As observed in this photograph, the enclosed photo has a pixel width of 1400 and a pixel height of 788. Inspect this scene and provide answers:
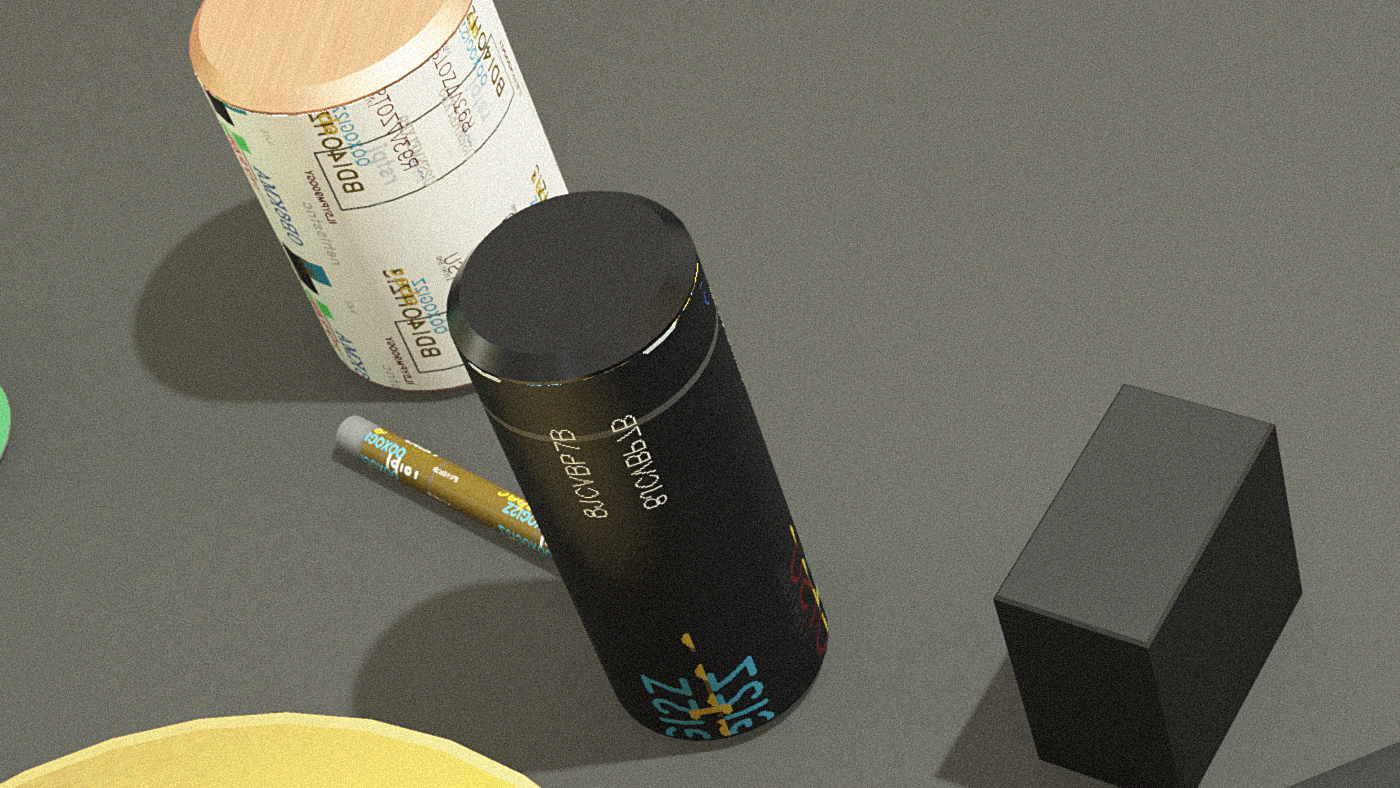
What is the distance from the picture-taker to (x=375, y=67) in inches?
27.47

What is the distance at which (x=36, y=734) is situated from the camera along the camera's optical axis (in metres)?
0.734

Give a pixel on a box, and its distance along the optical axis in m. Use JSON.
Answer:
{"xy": [1152, 591], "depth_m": 0.602}

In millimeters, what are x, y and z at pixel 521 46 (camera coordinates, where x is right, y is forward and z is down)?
(-52, 864, -102)

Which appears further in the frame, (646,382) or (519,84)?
(519,84)

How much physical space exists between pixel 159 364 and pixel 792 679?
23.1cm

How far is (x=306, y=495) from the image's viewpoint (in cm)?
76.5

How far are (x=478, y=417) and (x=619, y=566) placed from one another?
5.81 inches

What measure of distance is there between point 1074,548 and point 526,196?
7.80 inches

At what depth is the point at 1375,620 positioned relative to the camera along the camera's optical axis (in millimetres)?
658

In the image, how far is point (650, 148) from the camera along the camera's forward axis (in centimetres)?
82.1

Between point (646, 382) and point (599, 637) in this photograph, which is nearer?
point (646, 382)

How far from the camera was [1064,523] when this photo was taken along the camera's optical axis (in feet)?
2.032

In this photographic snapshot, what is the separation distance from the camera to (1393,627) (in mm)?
655

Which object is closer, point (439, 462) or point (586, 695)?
point (586, 695)

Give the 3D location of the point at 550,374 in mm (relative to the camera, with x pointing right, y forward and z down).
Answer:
(-30, 586, -4)

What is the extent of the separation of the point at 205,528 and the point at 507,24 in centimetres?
19.2

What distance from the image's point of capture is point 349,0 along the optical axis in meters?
0.716
